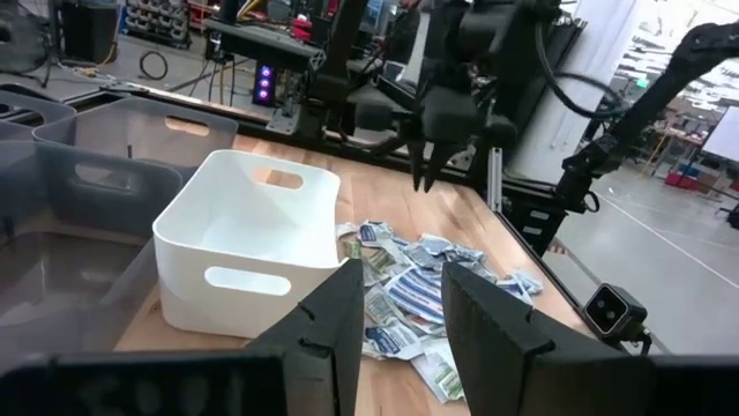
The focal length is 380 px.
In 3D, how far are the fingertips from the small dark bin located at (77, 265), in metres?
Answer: 0.356 m
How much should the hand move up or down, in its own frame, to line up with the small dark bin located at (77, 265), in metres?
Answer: 0.104 m down
